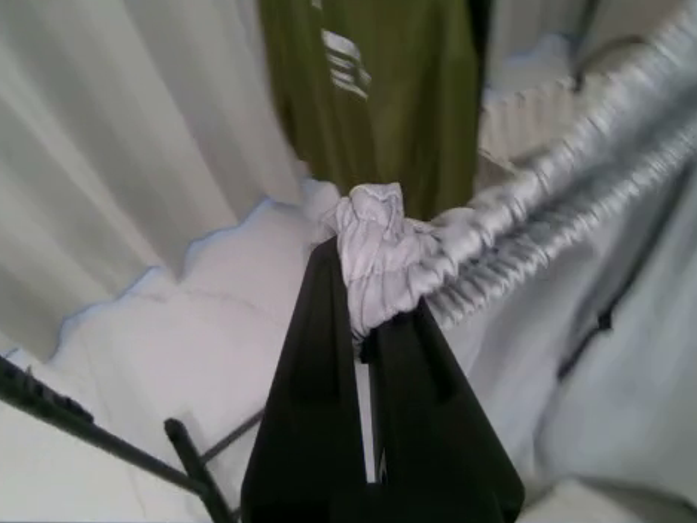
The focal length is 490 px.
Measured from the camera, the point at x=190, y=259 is 138.6 centimeters away.
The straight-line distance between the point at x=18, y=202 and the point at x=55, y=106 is 25.3 centimeters.
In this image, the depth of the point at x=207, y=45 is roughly 105.8 centimeters.
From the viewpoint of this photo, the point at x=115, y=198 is 111.2 centimeters away.
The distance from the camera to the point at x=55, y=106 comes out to 92.6 centimeters.
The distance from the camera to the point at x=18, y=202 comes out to 101.9 centimeters.
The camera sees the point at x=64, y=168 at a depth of 104.1 centimeters.
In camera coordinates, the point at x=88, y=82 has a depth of 96.5 centimeters.
